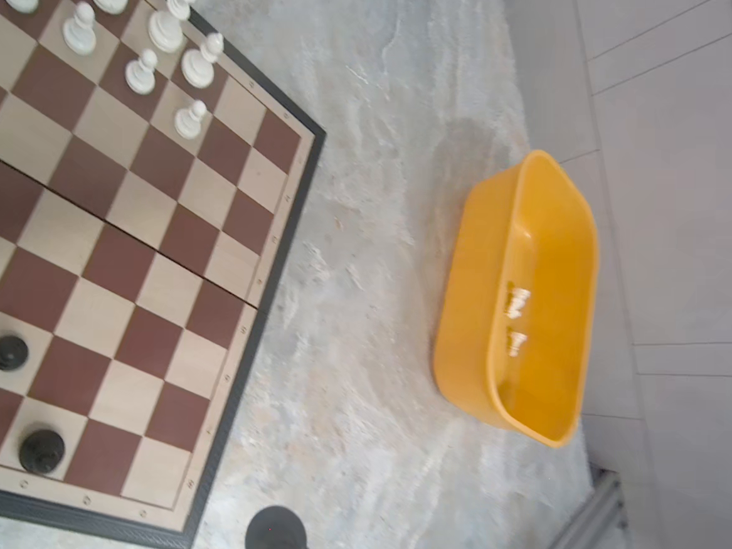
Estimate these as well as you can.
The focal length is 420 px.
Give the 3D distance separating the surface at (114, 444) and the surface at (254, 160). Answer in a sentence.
The direct distance between the surface at (114, 444) and the surface at (254, 160) works out to 19.0 centimeters.
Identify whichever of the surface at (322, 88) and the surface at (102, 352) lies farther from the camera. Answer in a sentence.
Given the surface at (322, 88) and the surface at (102, 352), the farther one from the lens is the surface at (322, 88).
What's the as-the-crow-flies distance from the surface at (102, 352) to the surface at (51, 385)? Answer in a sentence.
A string stretched from the surface at (102, 352) to the surface at (51, 385) would measure 2.9 centimeters.
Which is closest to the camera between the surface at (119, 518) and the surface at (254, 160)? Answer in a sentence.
The surface at (119, 518) and the surface at (254, 160) differ in depth, and the closer of them is the surface at (119, 518).
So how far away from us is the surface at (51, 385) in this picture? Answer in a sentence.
The surface at (51, 385) lies at roughly 17.9 centimeters from the camera.
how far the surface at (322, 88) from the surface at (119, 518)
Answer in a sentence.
From the surface at (322, 88) to the surface at (119, 518) it is 32.5 centimeters.
